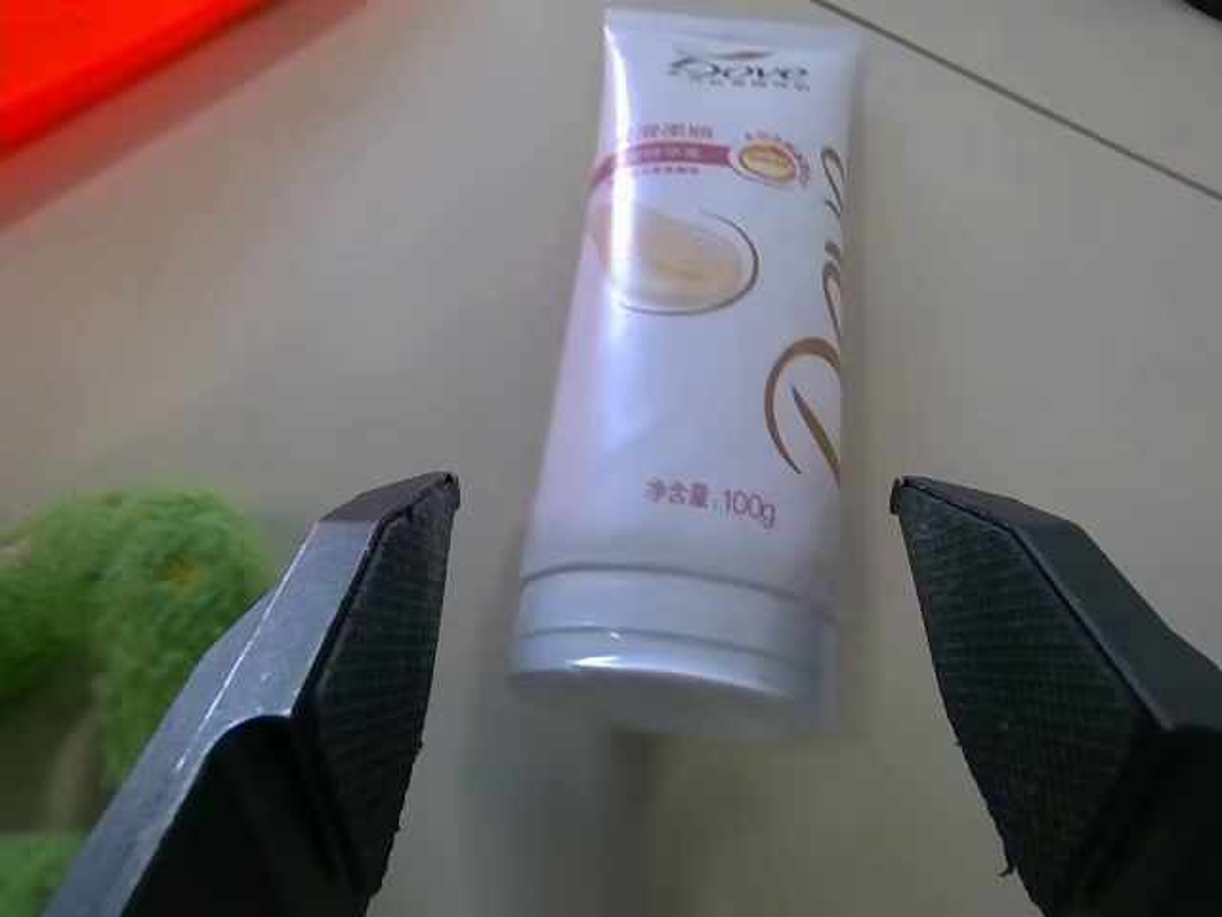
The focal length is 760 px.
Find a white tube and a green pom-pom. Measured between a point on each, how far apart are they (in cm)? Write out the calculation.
White tube: pixel (680, 558), depth ≈ 9.5 cm
Green pom-pom: pixel (188, 568), depth ≈ 10.5 cm
Difference in the image plane ≈ 6.8 cm
Depth difference = 10.5 − 9.5 = 1.0 cm
Straight-line distance = √(difference in the image plane² + depth difference²) = √(6.8² + 1.0²) = 6.9 cm
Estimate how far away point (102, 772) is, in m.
0.100
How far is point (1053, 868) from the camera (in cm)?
6.6
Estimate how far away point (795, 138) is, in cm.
14.8
